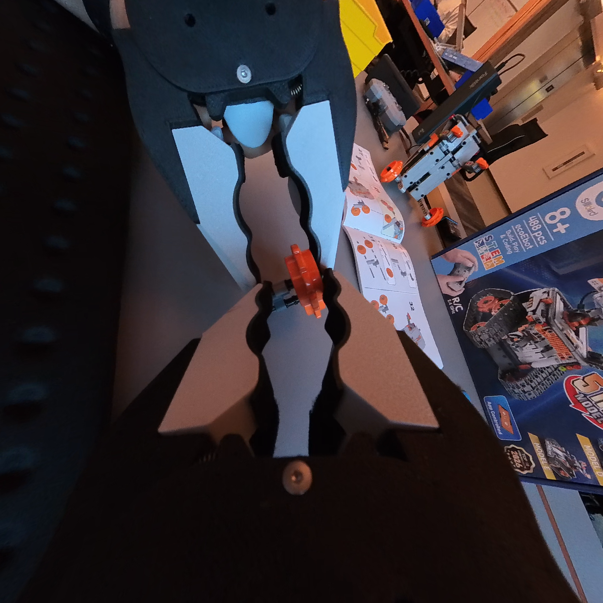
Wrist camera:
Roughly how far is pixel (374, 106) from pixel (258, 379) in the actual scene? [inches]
I get 24.5 inches.
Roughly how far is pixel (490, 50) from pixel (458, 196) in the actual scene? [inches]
I get 64.8 inches.
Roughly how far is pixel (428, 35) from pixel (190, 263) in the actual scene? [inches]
I get 119.1 inches.
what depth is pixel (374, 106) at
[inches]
20.1 inches.
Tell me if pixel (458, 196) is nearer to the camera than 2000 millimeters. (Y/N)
N
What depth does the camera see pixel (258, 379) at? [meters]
It's 0.075 meters away.
